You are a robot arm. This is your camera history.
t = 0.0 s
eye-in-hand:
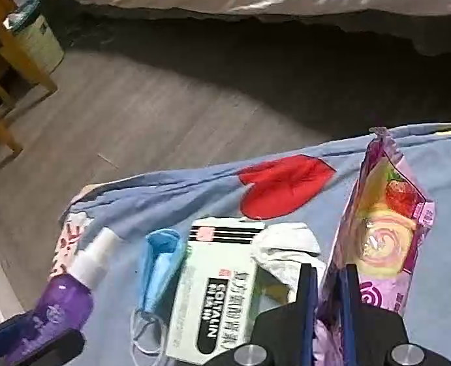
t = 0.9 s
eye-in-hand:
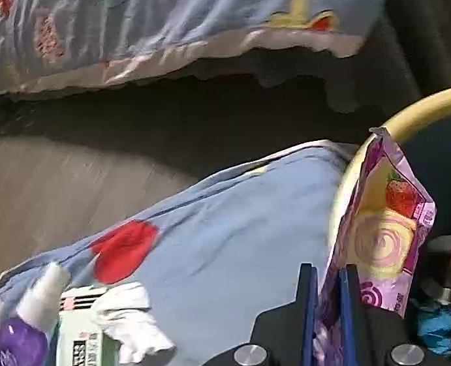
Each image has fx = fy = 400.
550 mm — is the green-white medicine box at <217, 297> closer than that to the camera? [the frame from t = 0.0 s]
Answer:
Yes.
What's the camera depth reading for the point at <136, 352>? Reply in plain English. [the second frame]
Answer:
Relative to the camera, the point at <136, 352> sits at a depth of 318 mm.
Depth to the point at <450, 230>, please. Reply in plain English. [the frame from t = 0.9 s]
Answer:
The point at <450, 230> sits 391 mm from the camera.
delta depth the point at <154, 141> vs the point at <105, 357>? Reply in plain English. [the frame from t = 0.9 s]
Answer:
Compared with the point at <105, 357>, the point at <154, 141> is farther from the lens by 569 mm.
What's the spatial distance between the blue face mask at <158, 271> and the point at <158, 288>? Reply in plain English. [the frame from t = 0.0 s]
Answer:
Straight-line distance, the blue face mask at <158, 271> to the point at <158, 288>: 14 mm.
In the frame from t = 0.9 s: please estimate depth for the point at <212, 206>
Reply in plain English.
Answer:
The distance between the lens and the point at <212, 206> is 383 mm.
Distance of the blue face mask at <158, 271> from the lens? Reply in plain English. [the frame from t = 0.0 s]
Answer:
The blue face mask at <158, 271> is at a depth of 334 mm.
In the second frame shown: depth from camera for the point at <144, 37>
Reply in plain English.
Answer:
The z-distance from the camera to the point at <144, 37> is 609 mm.
